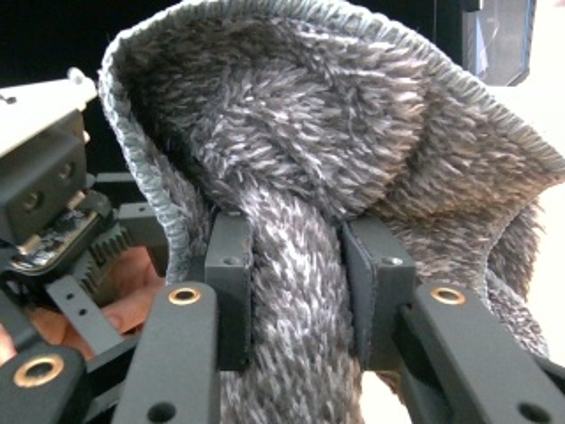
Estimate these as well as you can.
What's nearer the camera in this picture, the spot at pixel [138, 112] or the spot at pixel [23, 313]?
The spot at pixel [138, 112].
Judging from the image, how far is the spot at pixel [138, 112] from the spot at pixel [175, 329]?
Around 5.2 cm.
Distance, the spot at pixel [256, 90] to the spot at pixel [23, 313]?
Around 12.8 cm.
Along the viewing direction, how far away is the spot at pixel [175, 329]?
Around 6.0 cm.
